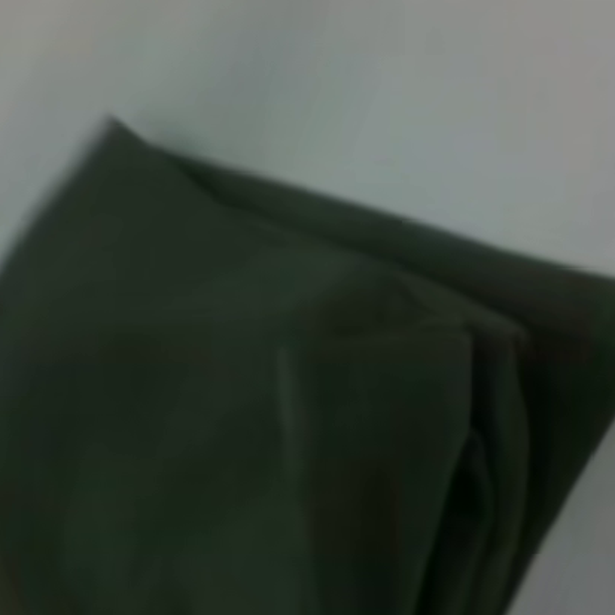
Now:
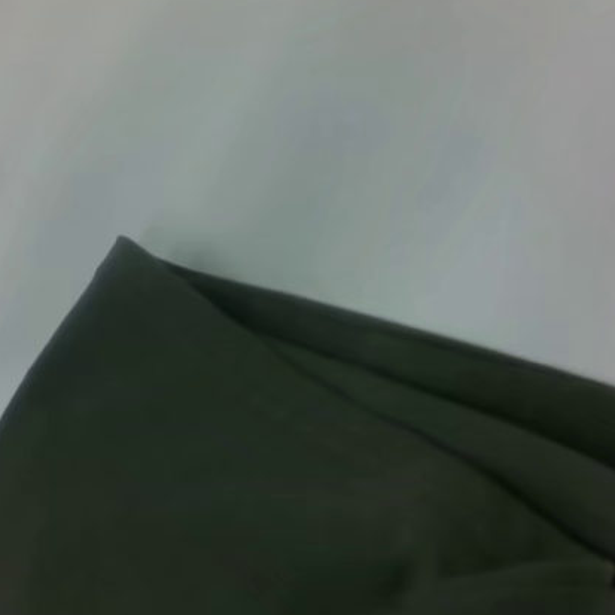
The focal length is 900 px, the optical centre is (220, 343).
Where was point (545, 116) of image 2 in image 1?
[453, 20]
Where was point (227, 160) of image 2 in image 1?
[188, 44]
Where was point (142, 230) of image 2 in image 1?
[110, 104]
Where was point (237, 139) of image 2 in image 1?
[199, 25]
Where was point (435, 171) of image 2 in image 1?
[360, 64]
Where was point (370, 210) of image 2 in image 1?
[304, 96]
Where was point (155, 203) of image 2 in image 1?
[123, 80]
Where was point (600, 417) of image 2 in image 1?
[453, 269]
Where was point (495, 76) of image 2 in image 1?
out of view
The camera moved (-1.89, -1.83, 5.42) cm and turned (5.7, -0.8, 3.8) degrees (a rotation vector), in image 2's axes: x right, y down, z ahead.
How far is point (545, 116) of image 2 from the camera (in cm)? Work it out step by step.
Same point in image 1: (453, 20)
Lens distortion: small
Without the rotation = (453, 20) rotated by (-5.7, 0.8, -3.8) degrees = (441, 102)
Parallax in x = 441 - 545 = -104 px
Pixels from centre = 441 - 220 = 221 px
Depth = (focal length * move right - pixels from centre * move ahead) / parallax = (900 * (-1.89) - 221 * 5.42) / (-104) = (-1701 - 1197.82) / (-104) = -2898.82 / (-104) = 27.9 cm
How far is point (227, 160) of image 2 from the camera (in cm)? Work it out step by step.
Same point in image 1: (188, 44)
Lens distortion: small
Without the rotation = (188, 44) rotated by (-5.7, 0.8, -3.8) degrees = (185, 143)
Parallax in x = 185 - 227 = -42 px
Pixels from centre = 185 - 220 = -35 px
Depth = (focal length * move right - pixels from centre * move ahead) / parallax = (900 * (-1.89) - (-35) * 5.42) / (-42) = (-1701 - (-189.7)) / (-42) = -1511.3 / (-42) = 36.0 cm
